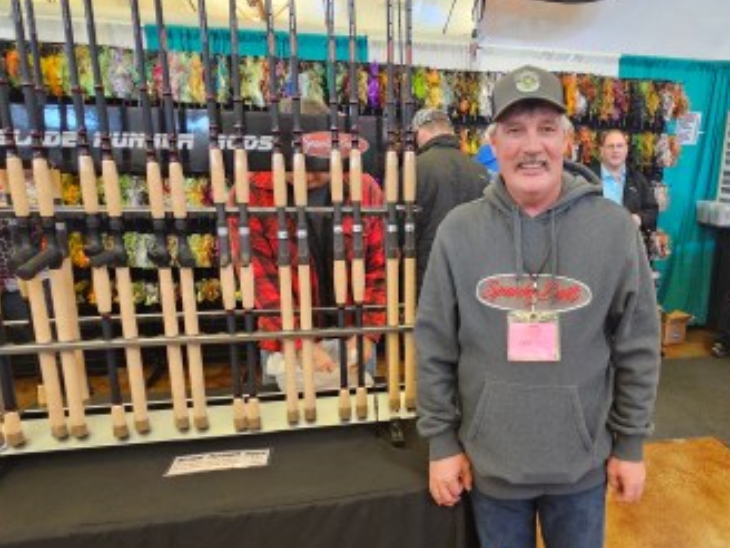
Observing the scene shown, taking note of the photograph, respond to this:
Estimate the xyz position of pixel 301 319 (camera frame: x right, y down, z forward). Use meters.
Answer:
(-0.13, 0.10, 1.36)

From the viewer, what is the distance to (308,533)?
1.19 meters

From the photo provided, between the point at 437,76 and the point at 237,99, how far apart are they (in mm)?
2876

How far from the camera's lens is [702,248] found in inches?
178

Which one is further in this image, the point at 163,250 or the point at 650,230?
the point at 650,230

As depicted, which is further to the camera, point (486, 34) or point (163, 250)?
point (486, 34)

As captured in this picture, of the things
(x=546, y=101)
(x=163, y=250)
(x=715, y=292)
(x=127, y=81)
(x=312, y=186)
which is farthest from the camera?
(x=715, y=292)

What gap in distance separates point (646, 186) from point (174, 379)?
361cm

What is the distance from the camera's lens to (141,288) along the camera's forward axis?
390 cm

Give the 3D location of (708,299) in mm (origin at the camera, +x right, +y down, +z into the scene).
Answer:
(3060, 222, 4547)

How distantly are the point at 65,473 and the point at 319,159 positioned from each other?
868 mm

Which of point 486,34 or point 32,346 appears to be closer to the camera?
point 32,346

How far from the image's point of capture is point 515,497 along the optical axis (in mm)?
1196

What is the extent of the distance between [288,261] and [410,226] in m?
0.28

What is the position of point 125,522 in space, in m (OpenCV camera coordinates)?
(-0.42, 0.46, 1.16)

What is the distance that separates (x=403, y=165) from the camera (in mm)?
1295

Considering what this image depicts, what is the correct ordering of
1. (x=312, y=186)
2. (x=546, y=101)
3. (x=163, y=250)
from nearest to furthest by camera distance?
(x=546, y=101)
(x=163, y=250)
(x=312, y=186)

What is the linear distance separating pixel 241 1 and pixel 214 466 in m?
12.1

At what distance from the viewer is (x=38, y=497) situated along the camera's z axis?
1284 millimetres

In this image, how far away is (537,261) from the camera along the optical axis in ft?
3.80

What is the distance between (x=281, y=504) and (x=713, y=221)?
4.48 meters

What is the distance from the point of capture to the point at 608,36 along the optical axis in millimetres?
4135

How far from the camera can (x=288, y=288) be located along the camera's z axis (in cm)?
132
